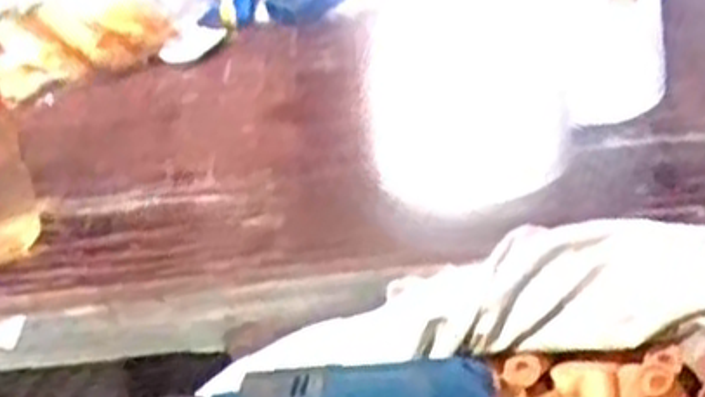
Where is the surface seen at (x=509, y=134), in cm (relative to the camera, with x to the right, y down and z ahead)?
(14.3, -5.9, 112.2)

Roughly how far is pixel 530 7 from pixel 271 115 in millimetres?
231

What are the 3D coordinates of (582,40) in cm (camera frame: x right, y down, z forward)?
(17.4, -11.9, 92.9)

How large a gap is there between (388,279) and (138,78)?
1.251 ft

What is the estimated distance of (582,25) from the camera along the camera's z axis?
36.12 inches

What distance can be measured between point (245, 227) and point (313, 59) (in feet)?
1.01

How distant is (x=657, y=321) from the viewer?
70.5 cm

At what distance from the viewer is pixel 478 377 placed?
0.66 metres

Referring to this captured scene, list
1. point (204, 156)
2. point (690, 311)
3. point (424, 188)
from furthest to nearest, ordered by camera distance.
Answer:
point (424, 188), point (204, 156), point (690, 311)

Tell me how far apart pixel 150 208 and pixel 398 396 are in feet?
0.92

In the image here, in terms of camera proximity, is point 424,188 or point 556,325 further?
point 424,188

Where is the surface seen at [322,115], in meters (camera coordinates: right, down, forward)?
(-0.025, -0.069, 1.022)

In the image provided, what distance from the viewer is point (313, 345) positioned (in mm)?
761

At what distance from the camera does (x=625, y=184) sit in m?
0.79

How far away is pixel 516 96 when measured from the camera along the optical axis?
107.8cm

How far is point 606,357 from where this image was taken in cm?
71.6

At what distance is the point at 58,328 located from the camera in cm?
76.0

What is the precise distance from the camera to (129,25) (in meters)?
1.08

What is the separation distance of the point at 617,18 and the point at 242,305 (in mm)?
330

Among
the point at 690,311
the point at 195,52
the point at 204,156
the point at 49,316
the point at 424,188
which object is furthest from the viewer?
the point at 424,188

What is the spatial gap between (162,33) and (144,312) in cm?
39.2

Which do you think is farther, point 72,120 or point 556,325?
point 72,120
